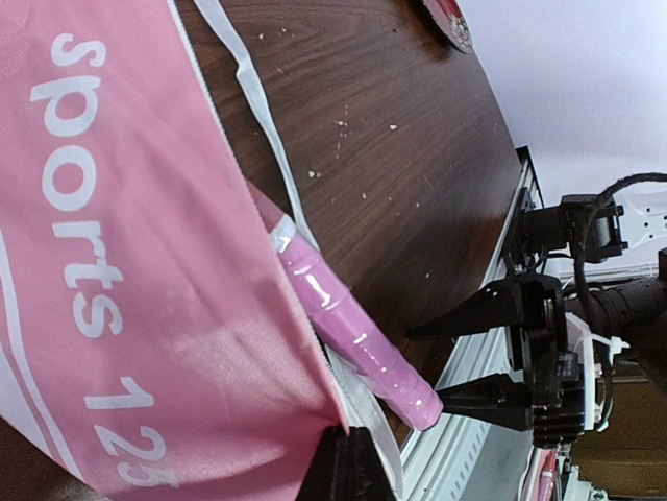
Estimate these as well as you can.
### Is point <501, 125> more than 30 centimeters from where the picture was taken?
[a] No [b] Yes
b

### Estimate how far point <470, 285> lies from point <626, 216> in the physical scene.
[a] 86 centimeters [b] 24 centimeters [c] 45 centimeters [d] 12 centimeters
b

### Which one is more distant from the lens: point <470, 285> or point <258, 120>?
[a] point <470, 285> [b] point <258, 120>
a

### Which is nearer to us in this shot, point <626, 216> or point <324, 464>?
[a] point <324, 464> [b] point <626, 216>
a

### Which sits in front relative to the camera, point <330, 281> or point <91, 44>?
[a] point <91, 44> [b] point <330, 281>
a

